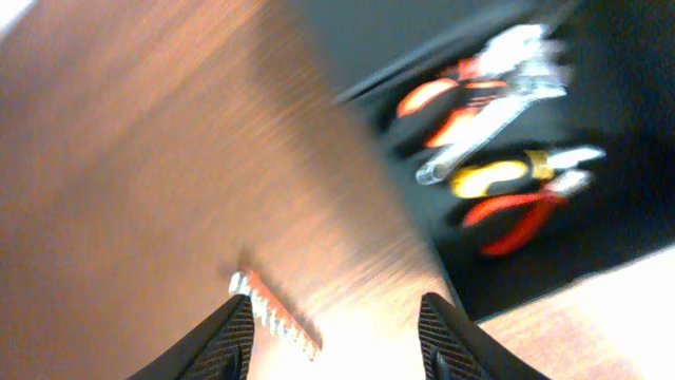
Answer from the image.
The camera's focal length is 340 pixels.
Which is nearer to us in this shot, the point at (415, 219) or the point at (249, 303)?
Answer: the point at (249, 303)
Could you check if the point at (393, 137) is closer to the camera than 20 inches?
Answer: yes
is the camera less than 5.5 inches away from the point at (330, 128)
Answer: no
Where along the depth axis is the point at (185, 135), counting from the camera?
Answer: approx. 13.0 inches
